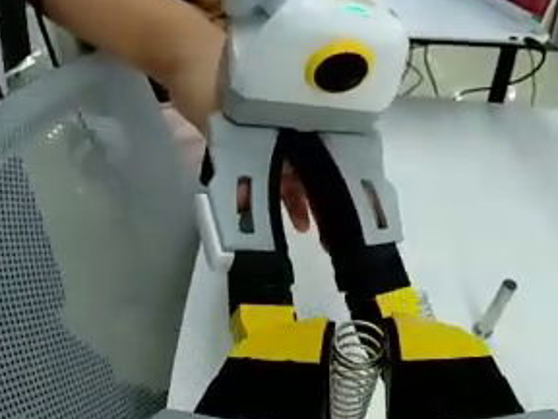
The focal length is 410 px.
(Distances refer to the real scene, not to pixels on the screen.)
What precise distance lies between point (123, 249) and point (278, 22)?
21.1cm

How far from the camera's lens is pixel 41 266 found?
8.70 inches

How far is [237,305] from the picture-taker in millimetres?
157

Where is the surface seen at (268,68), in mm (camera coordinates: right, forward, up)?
(-5, 154, 54)

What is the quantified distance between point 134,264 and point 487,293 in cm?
28.4

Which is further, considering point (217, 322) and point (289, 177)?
point (217, 322)

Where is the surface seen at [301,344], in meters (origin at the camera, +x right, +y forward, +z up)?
(0.005, 0.099, -0.034)

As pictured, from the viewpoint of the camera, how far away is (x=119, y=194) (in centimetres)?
29.5

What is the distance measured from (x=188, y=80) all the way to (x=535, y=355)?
0.313m

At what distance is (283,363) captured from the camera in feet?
0.298

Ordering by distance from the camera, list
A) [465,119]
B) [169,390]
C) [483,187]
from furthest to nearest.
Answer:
1. [465,119]
2. [483,187]
3. [169,390]

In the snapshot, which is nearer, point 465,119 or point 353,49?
point 353,49

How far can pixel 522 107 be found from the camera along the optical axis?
0.619 m

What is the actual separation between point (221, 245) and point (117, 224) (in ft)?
0.519

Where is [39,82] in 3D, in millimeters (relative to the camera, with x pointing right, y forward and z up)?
(-164, 233, 75)

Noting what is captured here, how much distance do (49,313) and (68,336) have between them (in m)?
0.019

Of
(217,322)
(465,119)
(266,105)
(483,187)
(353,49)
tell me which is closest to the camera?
(353,49)

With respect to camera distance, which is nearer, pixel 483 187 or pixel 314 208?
pixel 314 208

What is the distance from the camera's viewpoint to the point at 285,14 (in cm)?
14.1

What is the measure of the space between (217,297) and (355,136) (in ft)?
0.583

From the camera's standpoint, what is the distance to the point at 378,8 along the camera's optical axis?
149 millimetres

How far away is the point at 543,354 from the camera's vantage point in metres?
0.260

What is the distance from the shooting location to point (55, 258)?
0.232 meters
